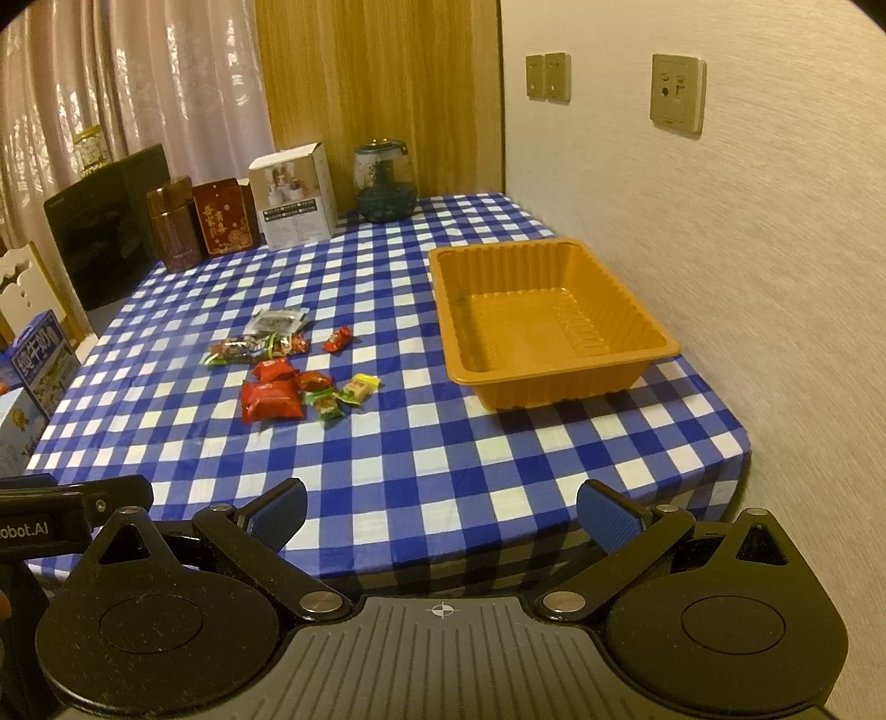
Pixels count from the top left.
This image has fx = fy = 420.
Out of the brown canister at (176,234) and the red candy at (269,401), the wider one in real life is the brown canister.
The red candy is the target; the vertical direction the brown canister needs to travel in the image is down.
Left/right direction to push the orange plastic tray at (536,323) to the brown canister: left.
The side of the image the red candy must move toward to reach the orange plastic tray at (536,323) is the right.
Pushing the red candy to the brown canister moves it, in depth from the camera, farther
